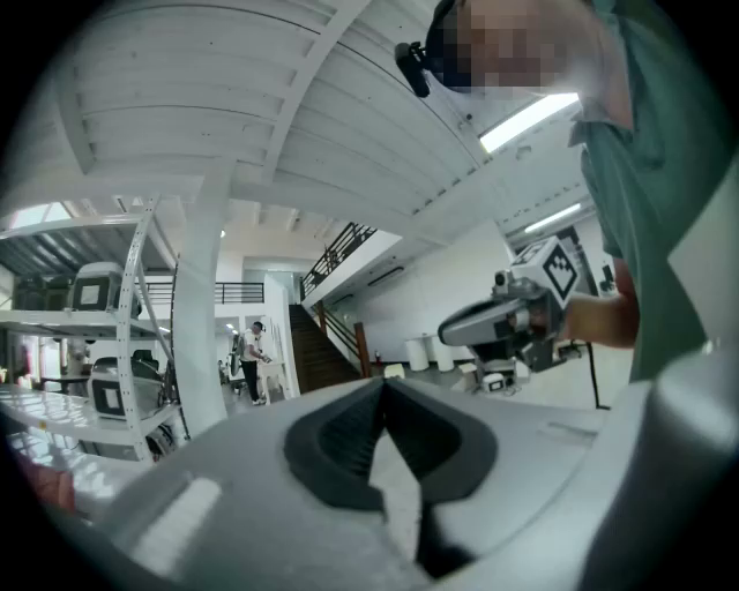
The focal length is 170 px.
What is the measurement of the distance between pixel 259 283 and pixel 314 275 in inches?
85.87

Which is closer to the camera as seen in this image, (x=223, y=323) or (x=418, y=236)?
(x=418, y=236)

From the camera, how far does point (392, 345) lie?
486.6 cm

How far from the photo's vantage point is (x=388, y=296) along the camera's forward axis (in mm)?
4895

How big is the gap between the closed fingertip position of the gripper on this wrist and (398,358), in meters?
4.933

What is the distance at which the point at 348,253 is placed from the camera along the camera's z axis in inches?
181.38

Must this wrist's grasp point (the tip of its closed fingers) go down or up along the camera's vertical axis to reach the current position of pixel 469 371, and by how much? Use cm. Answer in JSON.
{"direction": "down", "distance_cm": 133.0}

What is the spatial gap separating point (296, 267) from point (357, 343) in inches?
198.15

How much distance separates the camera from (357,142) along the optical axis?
1.316 metres

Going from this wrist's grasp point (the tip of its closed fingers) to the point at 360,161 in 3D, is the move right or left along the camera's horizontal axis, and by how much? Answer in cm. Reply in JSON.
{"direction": "left", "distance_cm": 17.5}

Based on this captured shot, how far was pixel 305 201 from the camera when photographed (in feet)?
5.261

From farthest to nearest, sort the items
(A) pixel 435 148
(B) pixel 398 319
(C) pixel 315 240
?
(C) pixel 315 240, (B) pixel 398 319, (A) pixel 435 148

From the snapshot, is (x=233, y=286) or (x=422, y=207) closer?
(x=422, y=207)

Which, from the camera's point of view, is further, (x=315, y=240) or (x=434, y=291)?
(x=315, y=240)

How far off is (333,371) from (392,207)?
11.287 feet

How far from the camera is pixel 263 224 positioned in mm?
6116

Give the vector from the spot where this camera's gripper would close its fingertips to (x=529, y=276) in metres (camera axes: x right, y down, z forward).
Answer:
(0.189, -0.076, 0.073)

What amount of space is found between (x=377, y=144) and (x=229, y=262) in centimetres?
665.4

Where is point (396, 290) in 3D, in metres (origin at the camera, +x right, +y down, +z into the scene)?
(0.530, -0.106, 4.664)

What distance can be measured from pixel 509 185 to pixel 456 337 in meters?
3.255

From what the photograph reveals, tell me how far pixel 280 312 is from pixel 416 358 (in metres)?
3.041

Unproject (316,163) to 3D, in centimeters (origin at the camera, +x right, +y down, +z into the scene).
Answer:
(-59.7, -130.5, 144.0)

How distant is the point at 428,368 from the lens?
3600 millimetres

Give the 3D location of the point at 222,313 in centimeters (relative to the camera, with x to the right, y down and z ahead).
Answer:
(-518.1, 64.4, 468.4)

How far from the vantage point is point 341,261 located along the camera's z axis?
15.997ft

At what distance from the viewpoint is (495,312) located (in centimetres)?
18.2

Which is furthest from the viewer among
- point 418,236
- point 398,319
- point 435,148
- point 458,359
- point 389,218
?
point 398,319
